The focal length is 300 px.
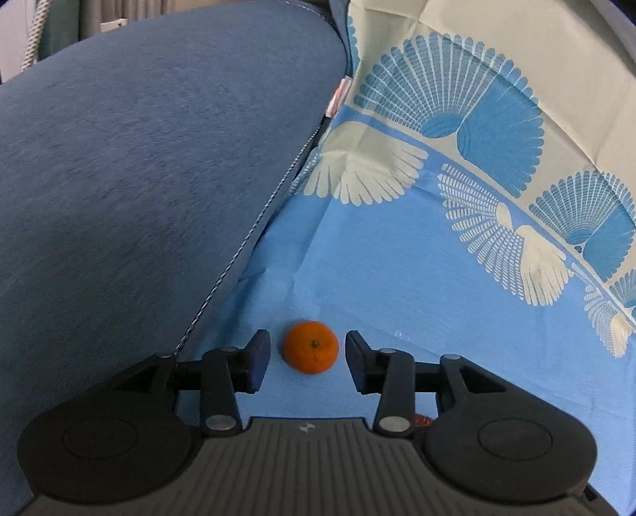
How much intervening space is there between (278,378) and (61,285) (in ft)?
0.527

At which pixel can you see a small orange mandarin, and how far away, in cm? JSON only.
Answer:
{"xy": [311, 347], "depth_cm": 19.2}

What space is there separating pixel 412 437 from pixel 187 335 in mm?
147

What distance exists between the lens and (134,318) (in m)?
0.102

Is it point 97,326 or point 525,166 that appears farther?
point 525,166

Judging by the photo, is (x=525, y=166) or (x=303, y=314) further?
(x=525, y=166)

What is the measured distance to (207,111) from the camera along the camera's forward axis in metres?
0.126

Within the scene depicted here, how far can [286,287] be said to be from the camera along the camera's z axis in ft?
0.770

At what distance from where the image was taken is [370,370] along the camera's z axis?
9.8cm

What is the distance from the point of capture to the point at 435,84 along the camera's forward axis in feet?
0.927

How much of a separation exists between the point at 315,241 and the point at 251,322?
0.103 m

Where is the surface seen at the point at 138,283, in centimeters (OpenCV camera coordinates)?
(-6.6, 0.7, 10.0)

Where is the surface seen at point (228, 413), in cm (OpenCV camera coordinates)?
(-2.0, 3.6, 6.4)

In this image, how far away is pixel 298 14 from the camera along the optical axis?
0.239 meters

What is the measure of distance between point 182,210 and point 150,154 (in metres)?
0.029

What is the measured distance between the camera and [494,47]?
22.7cm

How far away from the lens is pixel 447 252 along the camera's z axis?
311 mm

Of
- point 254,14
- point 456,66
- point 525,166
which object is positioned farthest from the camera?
point 525,166

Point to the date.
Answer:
(424, 420)
